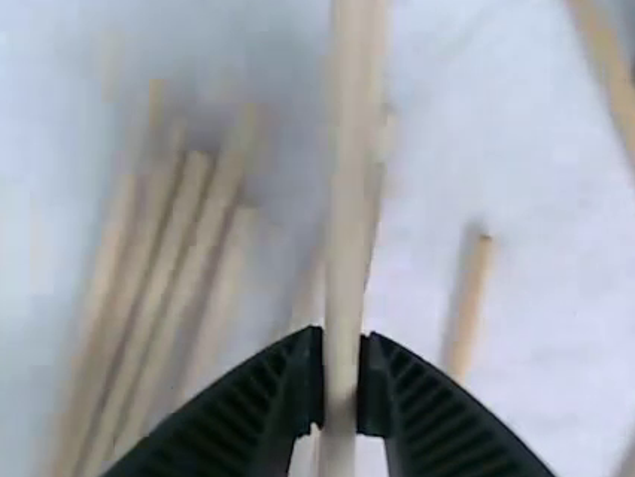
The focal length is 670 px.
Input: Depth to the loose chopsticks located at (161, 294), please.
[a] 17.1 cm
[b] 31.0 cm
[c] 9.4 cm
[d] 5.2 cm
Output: a
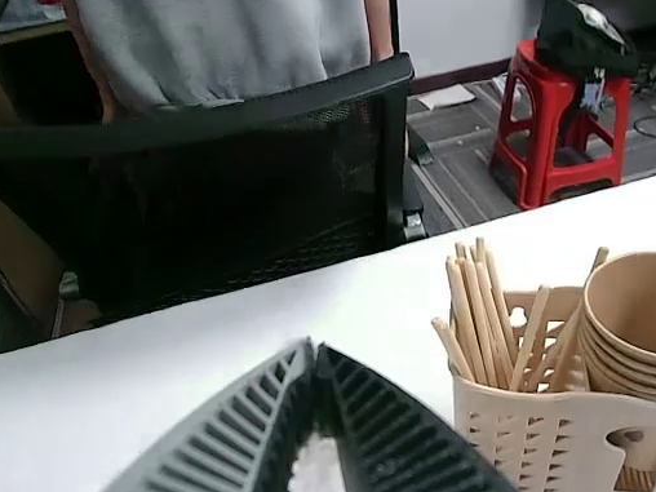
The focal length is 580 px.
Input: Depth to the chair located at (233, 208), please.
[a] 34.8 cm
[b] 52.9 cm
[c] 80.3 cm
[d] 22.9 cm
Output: c
